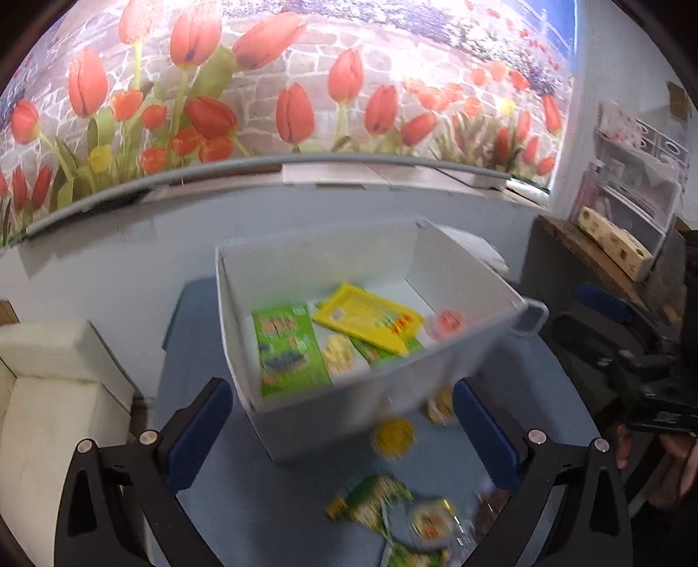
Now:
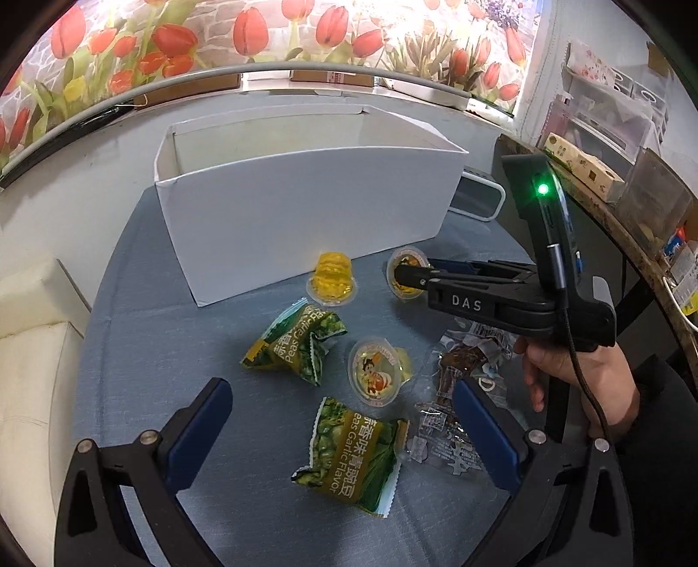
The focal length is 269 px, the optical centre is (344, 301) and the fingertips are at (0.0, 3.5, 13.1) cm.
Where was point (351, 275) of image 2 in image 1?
[413, 435]
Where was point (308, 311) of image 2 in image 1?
[380, 483]
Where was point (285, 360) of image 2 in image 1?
[363, 523]
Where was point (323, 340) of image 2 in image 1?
[394, 506]
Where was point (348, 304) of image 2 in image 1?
[408, 458]
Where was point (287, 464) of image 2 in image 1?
out of view
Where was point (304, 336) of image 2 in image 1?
[379, 506]
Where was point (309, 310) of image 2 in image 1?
[381, 481]
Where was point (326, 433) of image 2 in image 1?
out of view
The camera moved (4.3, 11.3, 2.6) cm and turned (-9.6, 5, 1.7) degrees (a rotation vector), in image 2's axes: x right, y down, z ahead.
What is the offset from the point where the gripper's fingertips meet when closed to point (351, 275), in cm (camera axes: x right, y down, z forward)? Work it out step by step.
In image 1: (413, 435)
Lens distortion: too large to triangulate
Estimated depth ≈ 25.8 cm
Right of the camera = (x - centre x) * depth / focal length = (351 - 344) * 25.8 / 269 = 0.7 cm
Down from the camera = (y - centre y) * depth / focal length = (275 - 301) * 25.8 / 269 = -2.5 cm
From the fingertips = (right, down, depth) - fingertips = (0.7, -2.5, 25.8) - (0.0, 3.5, 13.1) = (0.7, -6.0, 12.7) cm
Between the fingers? no
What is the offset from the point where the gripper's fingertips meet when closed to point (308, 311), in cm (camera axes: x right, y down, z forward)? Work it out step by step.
In image 1: (380, 483)
Lens distortion: too large to triangulate
Estimated depth ≈ 18.6 cm
Right of the camera = (x - centre x) * depth / focal length = (308 - 344) * 18.6 / 269 = -2.5 cm
Down from the camera = (y - centre y) * depth / focal length = (311 - 301) * 18.6 / 269 = 0.7 cm
From the fingertips = (right, down, depth) - fingertips = (-2.5, 0.7, 18.6) - (0.0, 3.5, 13.1) = (-2.5, -2.8, 5.5) cm
Between the fingers? no
